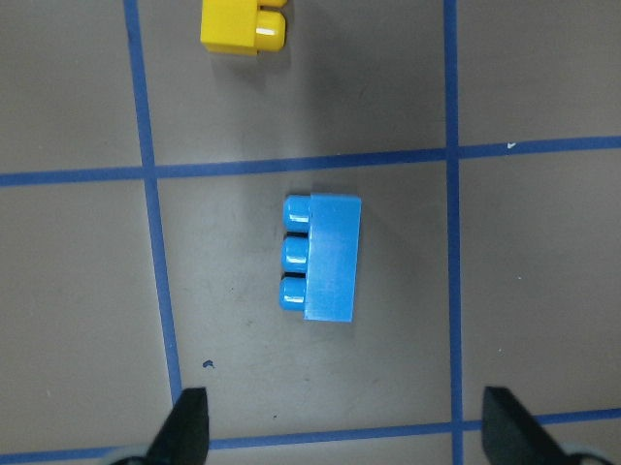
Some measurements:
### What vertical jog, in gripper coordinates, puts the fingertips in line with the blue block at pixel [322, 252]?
The gripper should go 2.4 centimeters up.

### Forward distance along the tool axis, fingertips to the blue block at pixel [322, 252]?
It's 17.9 centimeters.

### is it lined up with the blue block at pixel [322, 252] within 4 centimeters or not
Yes

